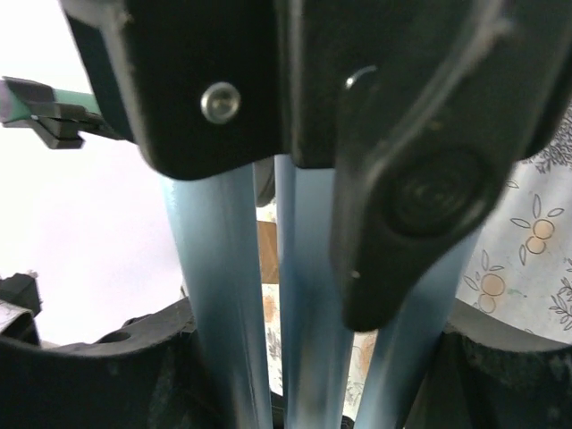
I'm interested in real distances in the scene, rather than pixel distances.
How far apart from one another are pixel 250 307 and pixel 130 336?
2.5 centimetres

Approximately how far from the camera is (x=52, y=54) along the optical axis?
0.562m

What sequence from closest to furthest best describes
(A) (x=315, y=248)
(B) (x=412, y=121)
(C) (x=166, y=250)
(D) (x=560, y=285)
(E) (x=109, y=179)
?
(B) (x=412, y=121) < (A) (x=315, y=248) < (D) (x=560, y=285) < (E) (x=109, y=179) < (C) (x=166, y=250)

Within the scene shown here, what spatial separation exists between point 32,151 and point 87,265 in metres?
0.195

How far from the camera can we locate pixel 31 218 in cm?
61.7

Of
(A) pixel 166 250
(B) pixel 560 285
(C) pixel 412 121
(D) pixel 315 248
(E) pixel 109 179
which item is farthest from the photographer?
(A) pixel 166 250

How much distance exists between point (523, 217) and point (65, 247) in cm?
66.4

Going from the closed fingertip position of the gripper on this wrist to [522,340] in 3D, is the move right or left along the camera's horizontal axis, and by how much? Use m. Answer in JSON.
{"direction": "right", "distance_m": 0.029}

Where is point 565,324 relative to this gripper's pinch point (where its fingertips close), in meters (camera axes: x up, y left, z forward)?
(-0.027, -0.104, 0.002)

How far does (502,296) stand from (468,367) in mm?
137

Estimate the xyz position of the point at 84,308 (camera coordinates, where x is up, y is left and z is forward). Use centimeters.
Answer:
(-16.1, 34.0, 68.6)

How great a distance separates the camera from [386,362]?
8.0 centimetres

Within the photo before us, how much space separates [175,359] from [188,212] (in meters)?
0.029

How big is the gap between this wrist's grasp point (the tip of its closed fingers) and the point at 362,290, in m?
0.091

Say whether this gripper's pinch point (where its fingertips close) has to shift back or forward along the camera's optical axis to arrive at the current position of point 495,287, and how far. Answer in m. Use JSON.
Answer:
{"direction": "forward", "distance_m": 0.033}

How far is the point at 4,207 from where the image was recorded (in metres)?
0.600

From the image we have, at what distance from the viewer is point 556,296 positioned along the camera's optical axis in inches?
6.12

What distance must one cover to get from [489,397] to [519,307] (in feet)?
0.456

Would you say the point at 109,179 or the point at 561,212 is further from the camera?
the point at 109,179

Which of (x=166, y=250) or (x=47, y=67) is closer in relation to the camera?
(x=47, y=67)

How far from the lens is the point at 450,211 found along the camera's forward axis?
4.8 cm

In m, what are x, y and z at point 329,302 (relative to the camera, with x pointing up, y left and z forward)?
(-0.017, -0.009, 0.075)

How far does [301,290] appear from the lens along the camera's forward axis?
0.075m

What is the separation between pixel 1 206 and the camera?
0.598 m

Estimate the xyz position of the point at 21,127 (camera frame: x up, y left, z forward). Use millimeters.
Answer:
(76, 229, 359)

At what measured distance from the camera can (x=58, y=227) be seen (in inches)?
24.98
